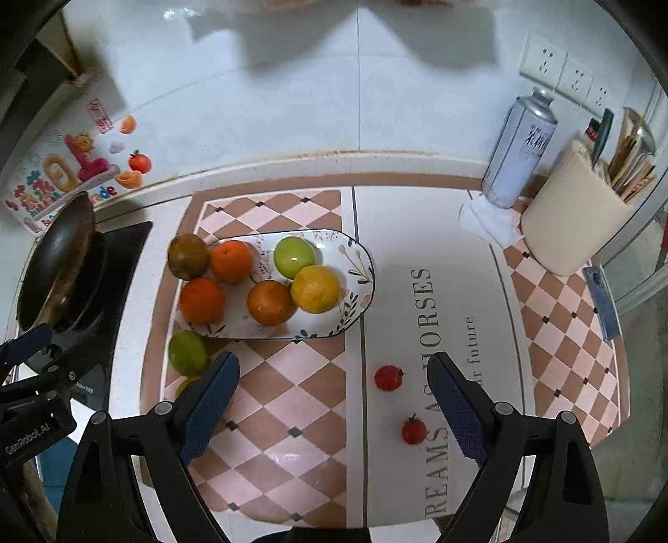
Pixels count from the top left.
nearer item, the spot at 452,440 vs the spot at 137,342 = the spot at 452,440
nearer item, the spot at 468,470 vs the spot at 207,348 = the spot at 468,470
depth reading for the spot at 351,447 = 26cm
